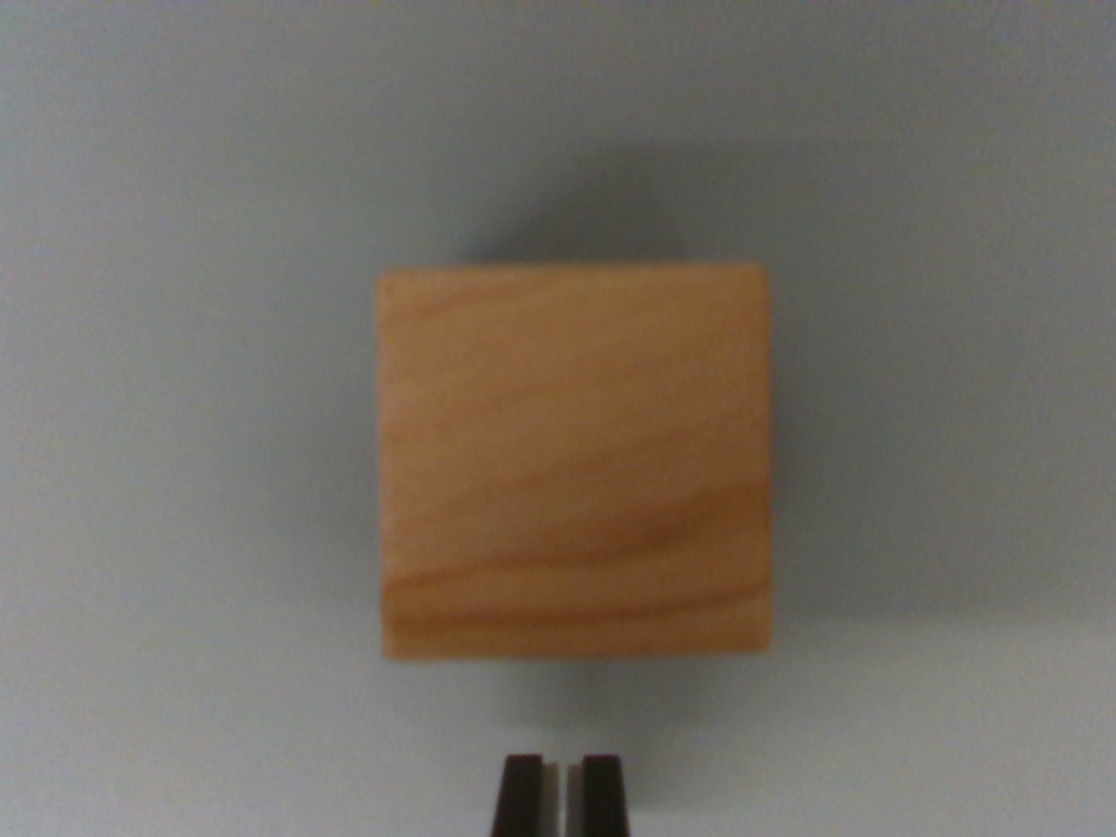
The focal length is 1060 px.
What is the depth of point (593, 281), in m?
0.115
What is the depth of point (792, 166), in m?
0.156
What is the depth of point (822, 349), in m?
0.158
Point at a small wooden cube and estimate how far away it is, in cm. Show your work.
Pixel: (576, 410)
Edge pixels: (573, 265), (573, 654)
Apparent span = 654 − 265 = 389 px
Physical span ≈ 4.3 cm
Depth = focal length × physical span / apparent span = 1060 × 4.3 / 389 = 11.7 cm
